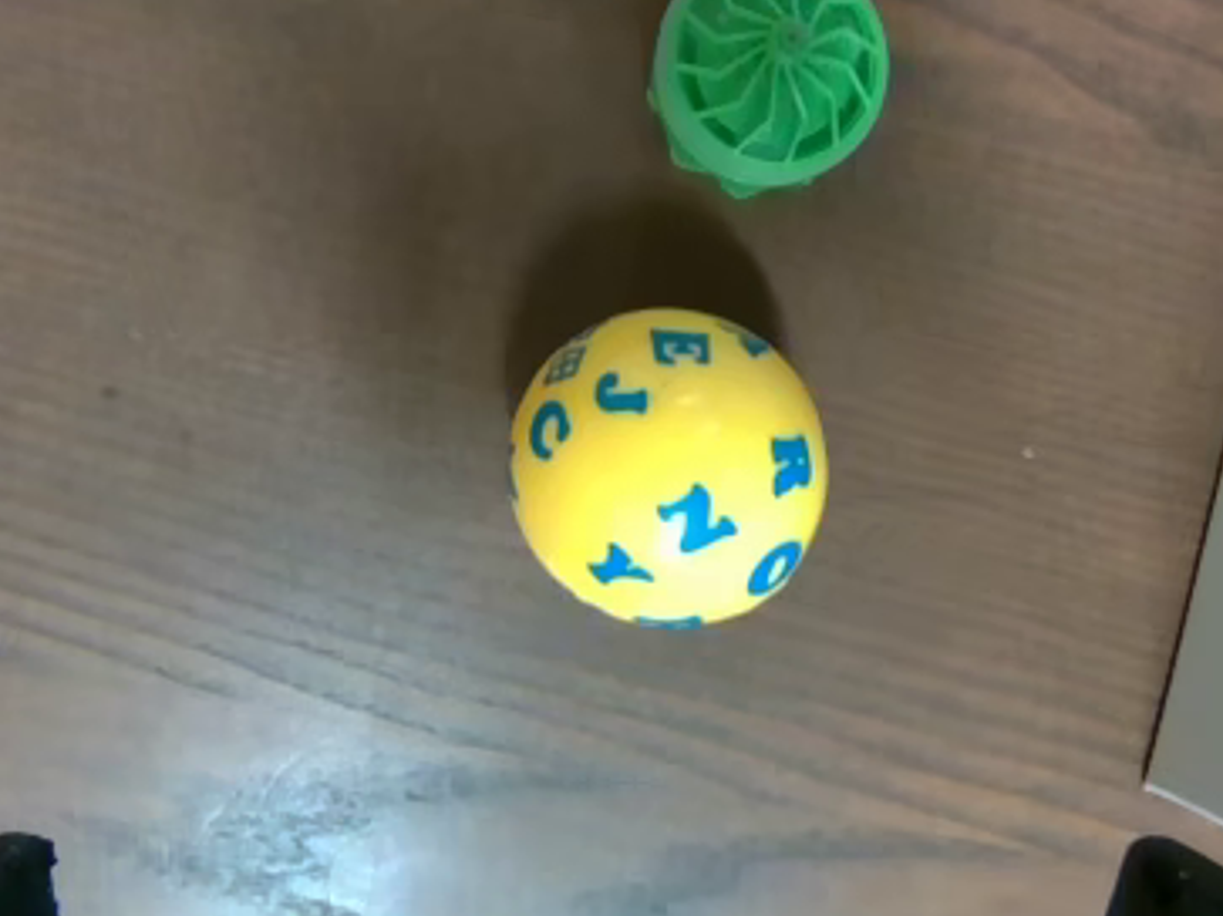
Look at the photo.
Q: Do you think the ball @ <668, 463> is too wide for the gripper fingers if they open to 3 cm?
A: Yes
Q: In the image, is the ball @ <668, 463> up or down from the small round green plastic toy @ <773, 42>?
A: Down
